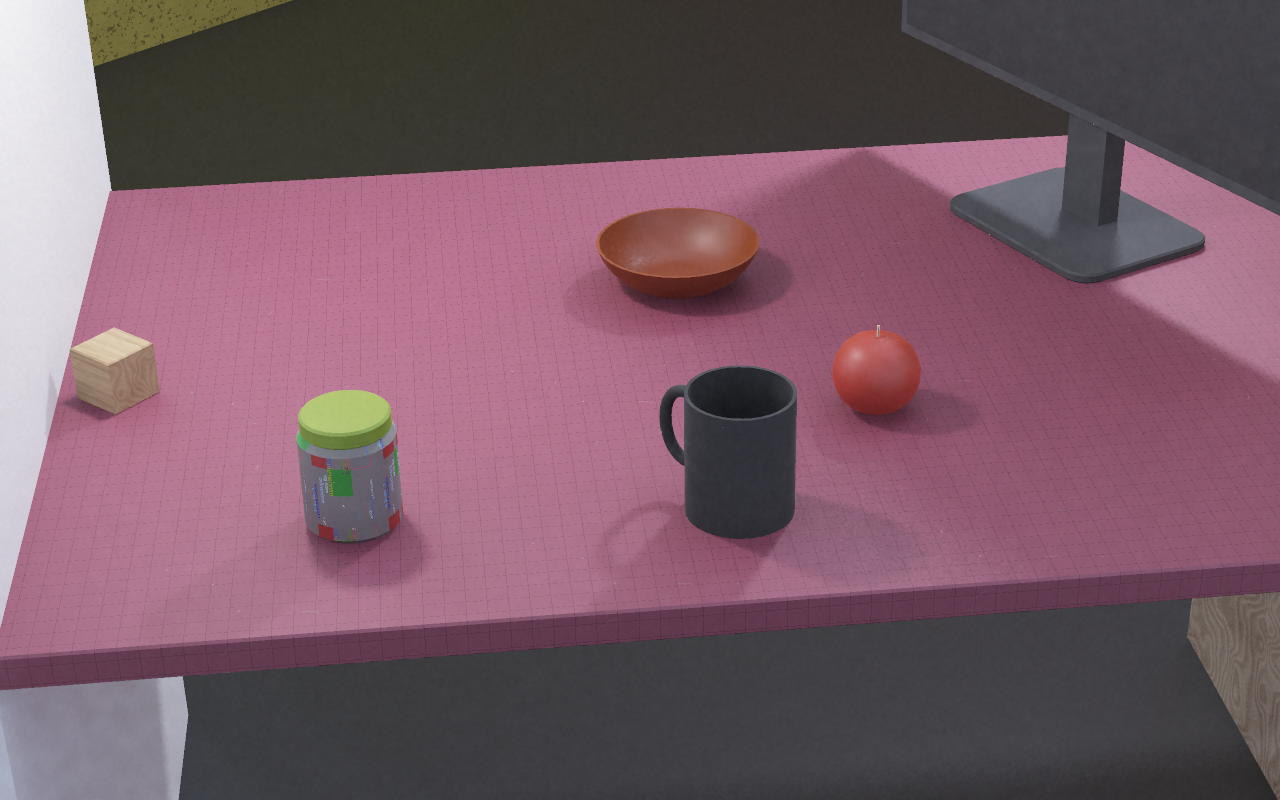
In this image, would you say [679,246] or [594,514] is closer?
[594,514]

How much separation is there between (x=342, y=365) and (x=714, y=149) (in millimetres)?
2275

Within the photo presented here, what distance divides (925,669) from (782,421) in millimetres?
1123

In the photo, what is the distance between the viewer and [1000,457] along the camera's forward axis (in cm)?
181.6

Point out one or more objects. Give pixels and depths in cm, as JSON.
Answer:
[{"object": "bowl", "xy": [677, 250], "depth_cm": 214.8}, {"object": "mug", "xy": [736, 453], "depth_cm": 167.8}]

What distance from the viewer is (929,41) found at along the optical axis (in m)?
2.33

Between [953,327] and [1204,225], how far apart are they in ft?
1.14

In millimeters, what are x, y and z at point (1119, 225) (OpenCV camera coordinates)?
(474, -173, 2180)

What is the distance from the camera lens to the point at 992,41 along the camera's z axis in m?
2.23

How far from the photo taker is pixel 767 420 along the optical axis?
1668mm

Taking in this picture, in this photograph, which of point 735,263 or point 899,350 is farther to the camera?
point 735,263

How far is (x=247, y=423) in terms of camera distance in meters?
1.89

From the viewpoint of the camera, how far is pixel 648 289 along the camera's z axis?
6.715 feet

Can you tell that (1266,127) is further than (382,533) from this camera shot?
Yes

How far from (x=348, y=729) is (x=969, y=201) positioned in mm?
994

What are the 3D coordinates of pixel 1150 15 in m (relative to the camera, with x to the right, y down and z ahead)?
(0.468, -0.352, 2.018)

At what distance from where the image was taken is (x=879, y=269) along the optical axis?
2.13 meters

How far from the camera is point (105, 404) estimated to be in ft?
6.25
